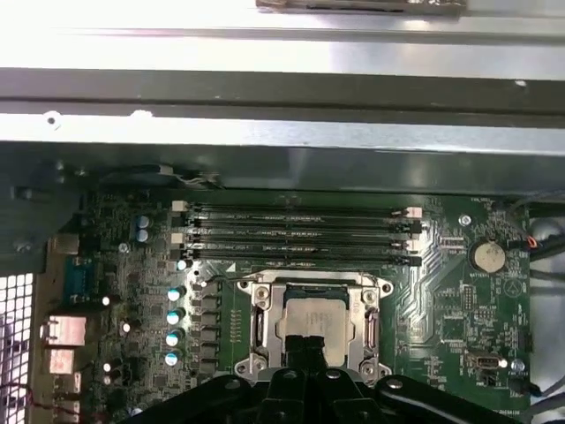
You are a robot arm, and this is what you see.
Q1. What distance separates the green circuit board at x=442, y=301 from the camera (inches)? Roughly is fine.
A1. 9 inches

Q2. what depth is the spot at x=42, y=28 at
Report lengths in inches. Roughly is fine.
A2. 10 inches

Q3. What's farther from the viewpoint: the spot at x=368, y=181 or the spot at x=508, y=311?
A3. the spot at x=508, y=311

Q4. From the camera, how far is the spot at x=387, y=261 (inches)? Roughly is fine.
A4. 9 inches

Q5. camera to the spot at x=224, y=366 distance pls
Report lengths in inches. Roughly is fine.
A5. 9 inches

